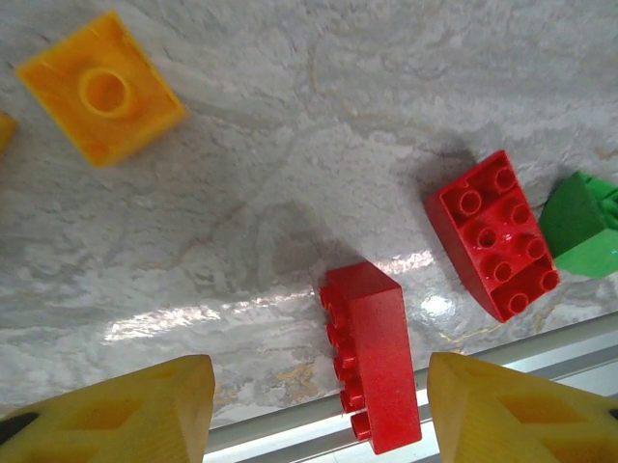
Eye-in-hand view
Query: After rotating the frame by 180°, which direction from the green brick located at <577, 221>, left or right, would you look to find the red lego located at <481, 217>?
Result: Right
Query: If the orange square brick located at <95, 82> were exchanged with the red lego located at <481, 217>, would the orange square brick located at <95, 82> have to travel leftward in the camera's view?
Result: No
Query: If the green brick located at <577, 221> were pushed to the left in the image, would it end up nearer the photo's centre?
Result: Yes
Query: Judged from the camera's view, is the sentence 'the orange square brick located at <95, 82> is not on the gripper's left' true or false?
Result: False
